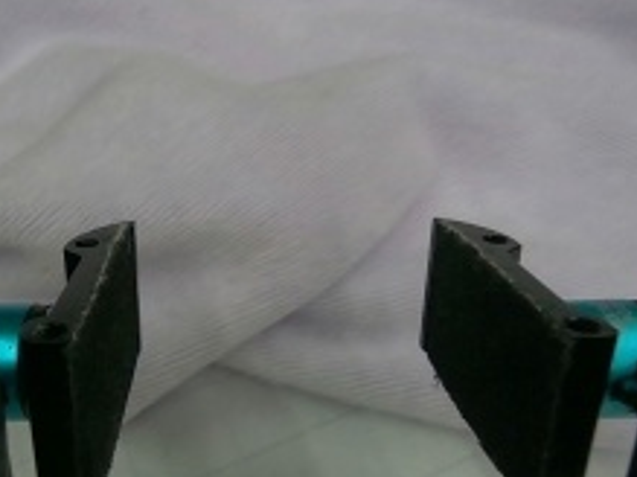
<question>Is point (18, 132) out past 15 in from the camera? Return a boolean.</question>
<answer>false</answer>
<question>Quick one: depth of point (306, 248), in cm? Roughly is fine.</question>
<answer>about 16 cm</answer>
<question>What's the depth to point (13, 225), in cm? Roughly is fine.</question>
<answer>about 14 cm</answer>
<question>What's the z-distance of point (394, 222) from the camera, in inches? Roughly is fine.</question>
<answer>about 7 in</answer>
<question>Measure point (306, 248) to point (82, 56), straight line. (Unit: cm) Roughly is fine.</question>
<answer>about 9 cm</answer>
